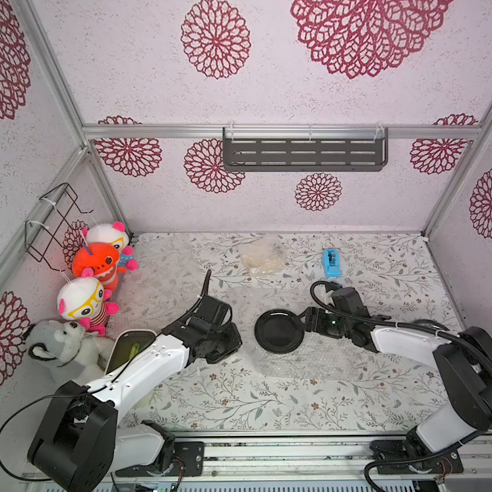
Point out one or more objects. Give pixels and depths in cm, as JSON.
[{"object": "cream plate with black flowers", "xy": [261, 254], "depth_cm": 111.7}, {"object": "blue tape dispenser", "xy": [332, 258], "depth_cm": 110.6}, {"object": "white plush with blue dots", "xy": [114, 234], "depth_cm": 95.9}]
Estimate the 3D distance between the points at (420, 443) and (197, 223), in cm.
98.9
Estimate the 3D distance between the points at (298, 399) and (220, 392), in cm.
21.1
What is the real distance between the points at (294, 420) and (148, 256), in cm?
75.4
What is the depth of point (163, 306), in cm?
103.2
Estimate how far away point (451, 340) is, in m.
0.51
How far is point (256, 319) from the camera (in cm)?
99.3
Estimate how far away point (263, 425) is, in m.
0.81
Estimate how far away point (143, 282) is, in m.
1.09
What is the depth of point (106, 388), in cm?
45.7
